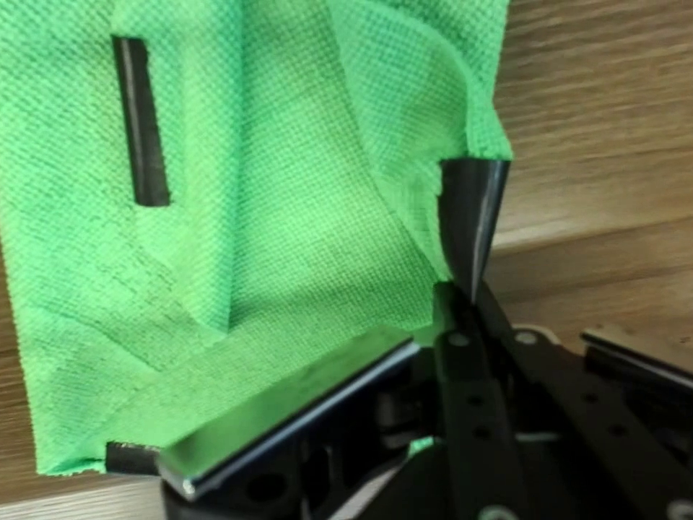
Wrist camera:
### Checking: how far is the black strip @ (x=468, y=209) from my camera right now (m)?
roughly 0.135 meters

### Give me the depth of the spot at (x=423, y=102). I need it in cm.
roughly 13.6 centimeters

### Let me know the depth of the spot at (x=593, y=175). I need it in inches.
roughly 6.9 inches

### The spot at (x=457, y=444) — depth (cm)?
roughly 8.3 centimeters

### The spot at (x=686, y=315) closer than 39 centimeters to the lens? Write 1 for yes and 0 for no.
1

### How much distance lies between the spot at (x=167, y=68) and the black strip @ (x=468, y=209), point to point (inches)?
roughly 3.4 inches

